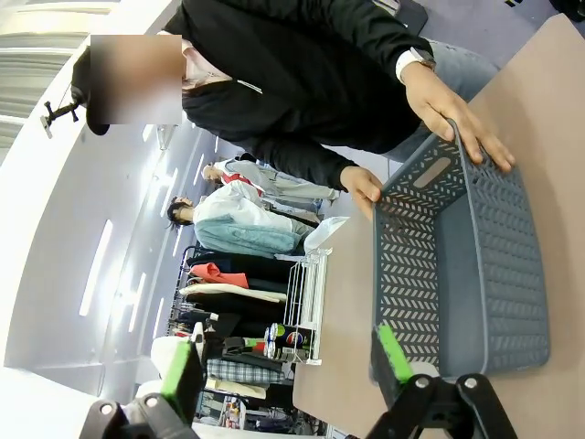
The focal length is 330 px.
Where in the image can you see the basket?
(475, 265)

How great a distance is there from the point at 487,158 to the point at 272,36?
1.568ft

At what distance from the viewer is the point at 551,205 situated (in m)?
0.357

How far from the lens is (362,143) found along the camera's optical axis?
817 mm

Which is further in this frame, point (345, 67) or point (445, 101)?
point (345, 67)

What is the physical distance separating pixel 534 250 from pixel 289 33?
0.595 meters

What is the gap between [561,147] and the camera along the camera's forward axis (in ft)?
1.116

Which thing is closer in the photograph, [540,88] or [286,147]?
[540,88]

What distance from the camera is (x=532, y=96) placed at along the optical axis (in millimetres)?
404

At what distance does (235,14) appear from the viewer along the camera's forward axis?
1.896 feet

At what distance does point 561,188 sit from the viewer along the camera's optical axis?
0.338 m

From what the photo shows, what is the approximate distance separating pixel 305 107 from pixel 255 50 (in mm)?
166

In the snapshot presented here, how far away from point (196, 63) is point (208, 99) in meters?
0.091

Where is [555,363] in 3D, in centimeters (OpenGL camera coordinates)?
(32.3, -16.1, -28.4)

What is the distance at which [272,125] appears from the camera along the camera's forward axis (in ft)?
2.395

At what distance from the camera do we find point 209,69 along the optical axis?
0.640 metres

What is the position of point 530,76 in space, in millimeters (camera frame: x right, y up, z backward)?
(399, 252, -401)

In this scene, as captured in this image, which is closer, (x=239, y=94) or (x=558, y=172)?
(x=558, y=172)
